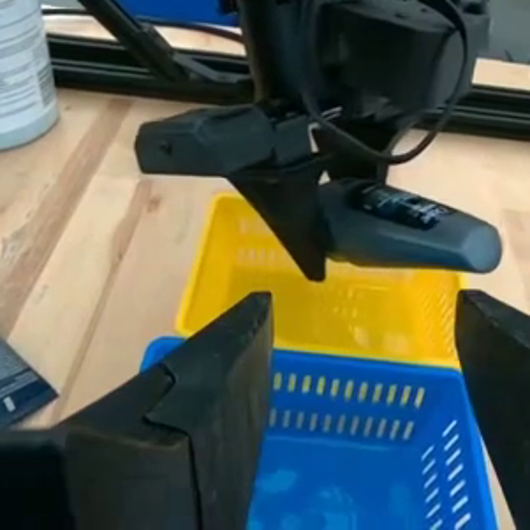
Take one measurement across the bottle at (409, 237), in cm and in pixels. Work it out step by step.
Real size: about 3.4 cm
Endpoints: (407, 267), (413, 195)
Size in the image = sqrt((413 - 407)^2 + (267 - 195)^2) = 72 px
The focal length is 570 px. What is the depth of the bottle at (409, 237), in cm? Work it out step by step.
Distance from the camera = focal length * real size / size in the image = 570 * 3.4 / 72 = 26.9 cm
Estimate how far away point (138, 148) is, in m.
0.23
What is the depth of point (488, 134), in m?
0.56
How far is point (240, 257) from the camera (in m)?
0.37
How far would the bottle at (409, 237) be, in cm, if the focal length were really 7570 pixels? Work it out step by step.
Distance from the camera = focal length * real size / size in the image = 7570 * 3.4 / 72 = 357.5 cm
